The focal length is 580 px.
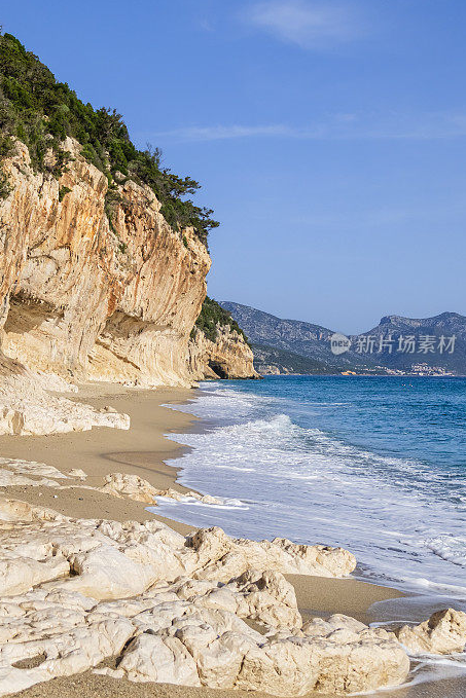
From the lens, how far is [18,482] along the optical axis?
6562mm

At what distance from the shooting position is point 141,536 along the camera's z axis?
4.53 metres

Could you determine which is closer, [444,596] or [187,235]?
[444,596]

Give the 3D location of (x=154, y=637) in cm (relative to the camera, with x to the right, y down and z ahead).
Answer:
(-44, 161, 323)

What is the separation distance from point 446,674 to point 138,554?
87.2 inches

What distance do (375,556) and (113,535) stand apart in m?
3.48

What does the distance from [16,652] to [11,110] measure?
2128 centimetres

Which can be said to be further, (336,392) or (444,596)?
(336,392)

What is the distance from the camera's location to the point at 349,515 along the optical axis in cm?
857

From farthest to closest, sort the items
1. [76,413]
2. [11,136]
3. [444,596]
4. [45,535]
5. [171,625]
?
[11,136] > [76,413] > [444,596] > [45,535] > [171,625]

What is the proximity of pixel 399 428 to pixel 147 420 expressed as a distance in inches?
429

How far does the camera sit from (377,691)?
360 centimetres

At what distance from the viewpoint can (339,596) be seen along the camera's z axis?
201 inches

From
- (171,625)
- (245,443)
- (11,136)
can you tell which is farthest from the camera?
(11,136)

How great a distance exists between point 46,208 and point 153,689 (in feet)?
74.7

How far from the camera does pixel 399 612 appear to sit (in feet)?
16.3

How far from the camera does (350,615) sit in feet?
15.5

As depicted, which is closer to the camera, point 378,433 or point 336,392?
point 378,433

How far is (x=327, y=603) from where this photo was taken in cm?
489

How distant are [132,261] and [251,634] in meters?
36.0

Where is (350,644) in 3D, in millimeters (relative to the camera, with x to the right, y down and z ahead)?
(739, 1862, 3698)

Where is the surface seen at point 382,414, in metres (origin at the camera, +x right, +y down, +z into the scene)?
(8.04, 3.55, 31.56)

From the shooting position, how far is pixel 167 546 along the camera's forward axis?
4.58 m
